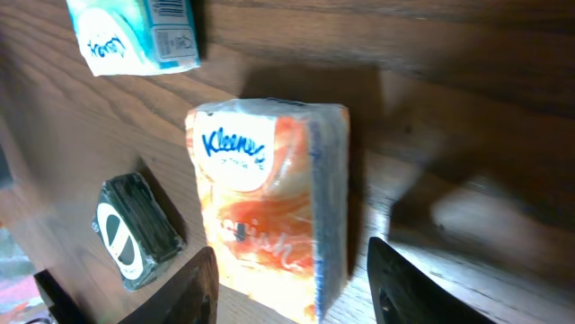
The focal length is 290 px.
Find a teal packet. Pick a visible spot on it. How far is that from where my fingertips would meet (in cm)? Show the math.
Where the fingertips would meet: pixel (284, 267), depth ≈ 9.5 cm
Teal packet: pixel (135, 32), depth ≈ 10.7 cm
Ahead = object depth - fingertip depth = 10.7 - 9.5 = 1.2 cm
Right of the fingertips ≈ -5.5 cm
Down from the fingertips ≈ -8.2 cm
Straight-line distance = √(ahead² + right² + down²) = √(1.2² + (-5.5)² + (-8.2)²) = 9.9 cm
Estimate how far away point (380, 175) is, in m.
0.10
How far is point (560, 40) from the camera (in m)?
0.06
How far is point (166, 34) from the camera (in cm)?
11.1
